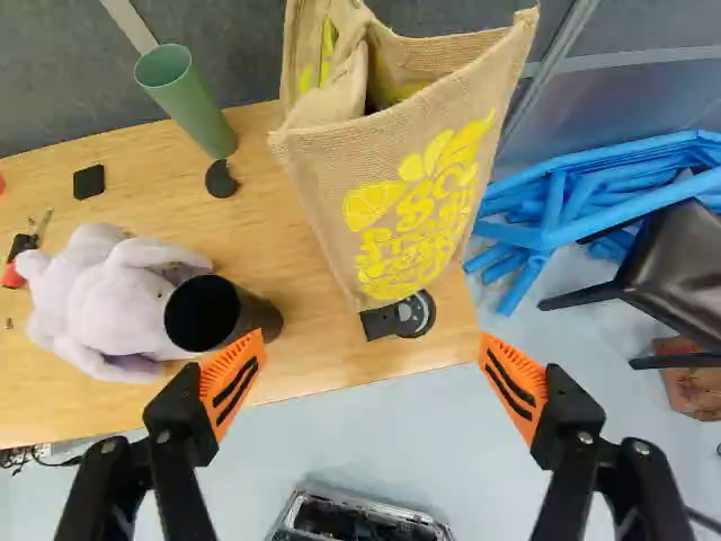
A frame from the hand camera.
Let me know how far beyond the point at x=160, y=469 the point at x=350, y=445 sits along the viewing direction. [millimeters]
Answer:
958mm
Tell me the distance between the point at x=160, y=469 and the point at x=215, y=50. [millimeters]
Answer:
690mm
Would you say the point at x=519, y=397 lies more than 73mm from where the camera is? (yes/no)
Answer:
yes
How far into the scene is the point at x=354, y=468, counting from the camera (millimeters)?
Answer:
1030mm
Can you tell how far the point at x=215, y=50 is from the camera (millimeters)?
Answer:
503mm
